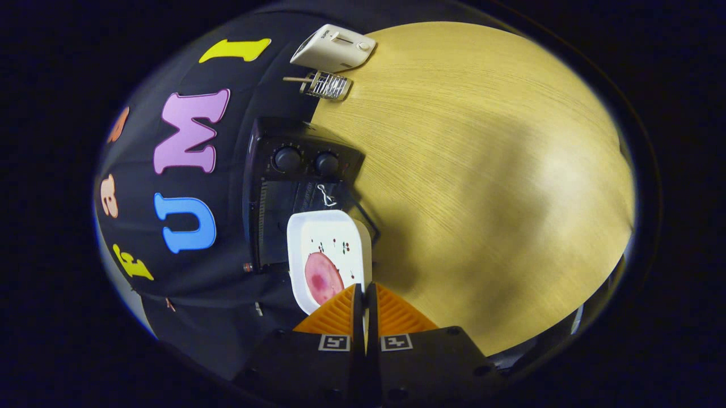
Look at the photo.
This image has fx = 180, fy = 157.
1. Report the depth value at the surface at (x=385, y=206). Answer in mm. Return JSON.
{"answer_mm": 290}
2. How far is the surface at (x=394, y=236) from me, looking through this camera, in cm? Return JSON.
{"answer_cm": 27.3}
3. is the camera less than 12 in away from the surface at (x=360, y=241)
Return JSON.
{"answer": true}
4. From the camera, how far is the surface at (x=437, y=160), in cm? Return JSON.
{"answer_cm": 22.3}
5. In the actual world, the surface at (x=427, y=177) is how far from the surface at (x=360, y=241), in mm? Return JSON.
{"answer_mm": 152}
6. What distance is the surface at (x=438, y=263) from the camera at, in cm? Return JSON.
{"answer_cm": 22.0}
